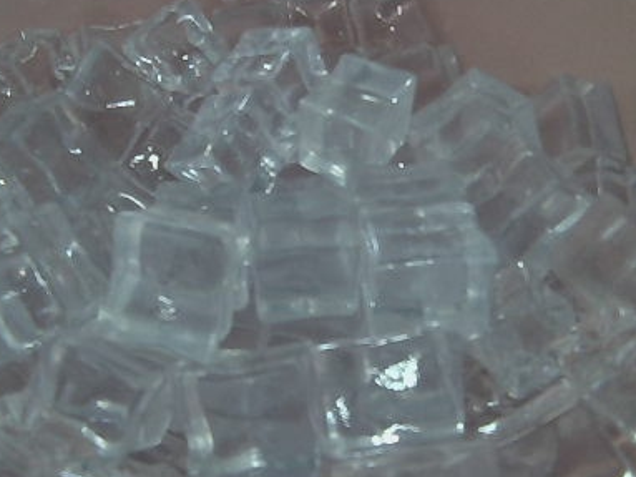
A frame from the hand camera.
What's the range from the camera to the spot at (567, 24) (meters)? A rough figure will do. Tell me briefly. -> The depth of the spot at (567, 24) is 0.21 m.
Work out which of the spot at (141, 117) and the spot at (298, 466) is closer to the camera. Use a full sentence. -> Between the spot at (141, 117) and the spot at (298, 466), the one that comes first in depth is the spot at (298, 466).
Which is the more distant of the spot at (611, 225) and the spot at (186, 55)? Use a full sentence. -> Checking the spot at (611, 225) against the spot at (186, 55), the farther from the camera turns out to be the spot at (186, 55).
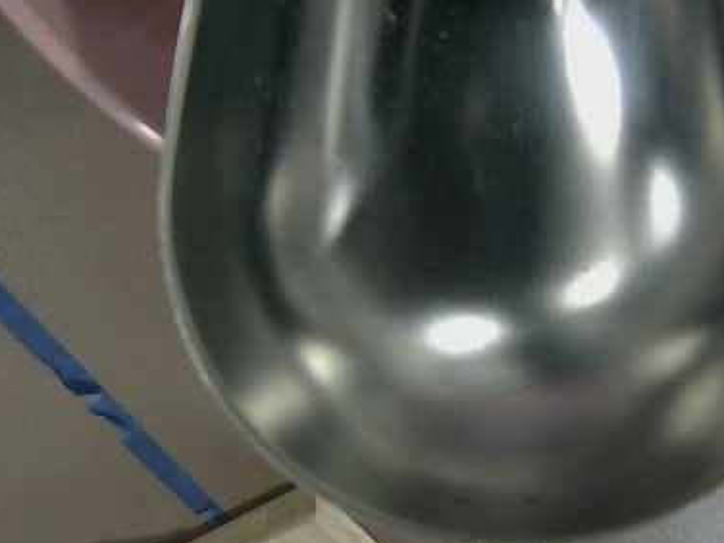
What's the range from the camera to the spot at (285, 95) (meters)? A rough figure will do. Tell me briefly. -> The depth of the spot at (285, 95) is 0.11 m.
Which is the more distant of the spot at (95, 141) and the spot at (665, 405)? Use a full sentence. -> Checking the spot at (95, 141) against the spot at (665, 405), the farther from the camera turns out to be the spot at (95, 141).
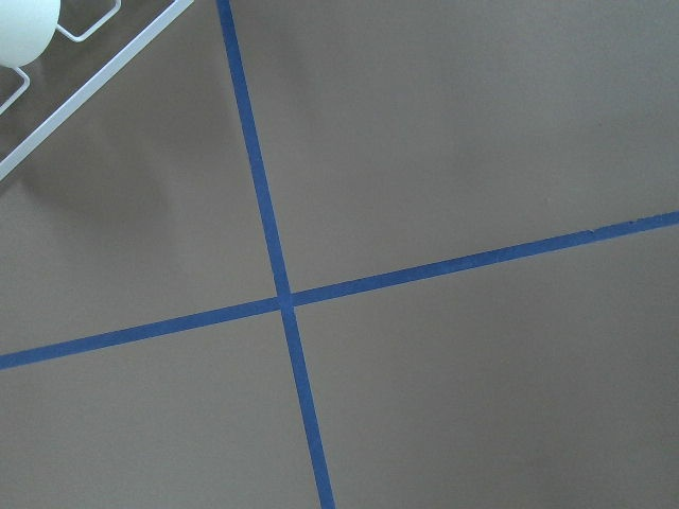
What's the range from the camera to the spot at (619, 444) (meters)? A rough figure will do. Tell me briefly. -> The depth of the spot at (619, 444) is 0.36 m.
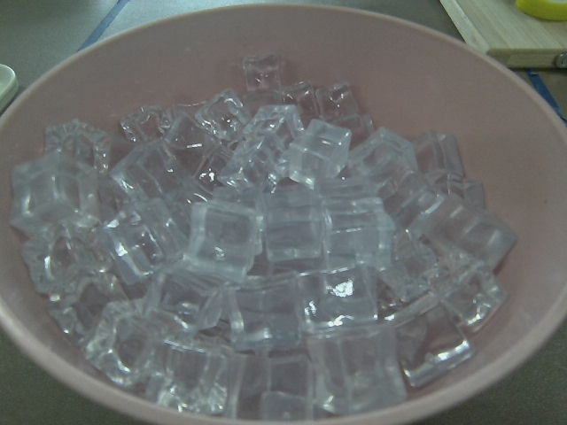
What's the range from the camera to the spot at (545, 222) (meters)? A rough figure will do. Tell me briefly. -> The depth of the spot at (545, 222) is 0.15 m.
